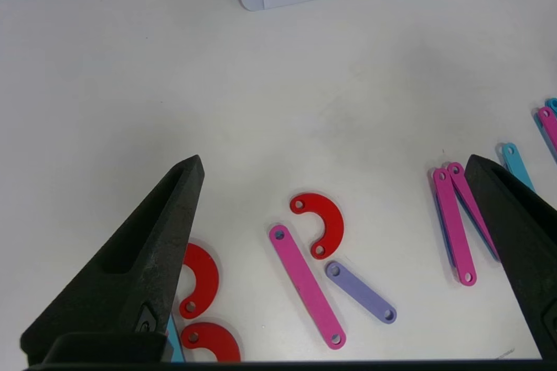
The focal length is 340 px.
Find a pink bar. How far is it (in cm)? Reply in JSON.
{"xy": [312, 296], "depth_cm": 32.4}
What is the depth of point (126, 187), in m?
0.323
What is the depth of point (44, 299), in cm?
29.1
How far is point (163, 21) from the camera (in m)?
0.368
